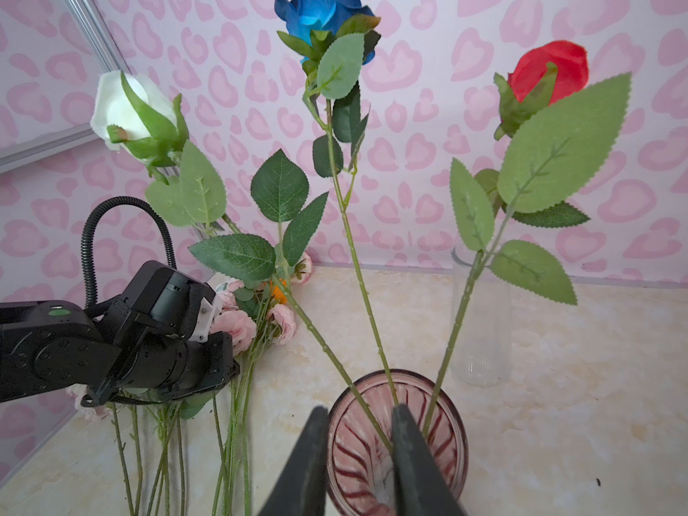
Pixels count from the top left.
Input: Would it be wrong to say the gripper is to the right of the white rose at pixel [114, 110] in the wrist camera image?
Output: no
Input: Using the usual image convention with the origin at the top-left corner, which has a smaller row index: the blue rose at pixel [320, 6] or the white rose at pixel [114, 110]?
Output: the blue rose
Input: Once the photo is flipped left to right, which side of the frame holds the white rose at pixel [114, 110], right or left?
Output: right
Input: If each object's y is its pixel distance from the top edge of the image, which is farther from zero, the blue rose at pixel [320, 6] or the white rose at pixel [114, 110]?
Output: the white rose
